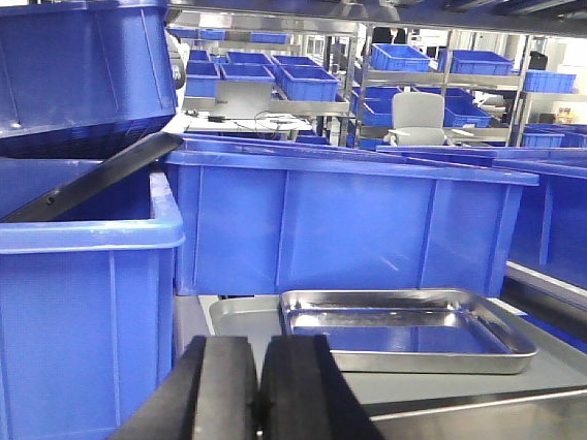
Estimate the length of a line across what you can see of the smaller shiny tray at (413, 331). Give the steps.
True span ≈ 24.8 cm
Endpoints: (281, 331), (519, 331)
Apparent span = 519 − 281 = 238 px
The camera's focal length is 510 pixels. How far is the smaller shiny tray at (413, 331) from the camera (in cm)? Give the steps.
Depth = focal length × true span / apparent span = 510 × 24.8 / 238 = 53.1 cm
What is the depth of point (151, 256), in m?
0.325
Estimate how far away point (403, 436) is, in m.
0.381
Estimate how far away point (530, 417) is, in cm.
41.1
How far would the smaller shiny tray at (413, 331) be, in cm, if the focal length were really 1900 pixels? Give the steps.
Depth = focal length × true span / apparent span = 1900 × 24.8 / 238 = 198.0 cm
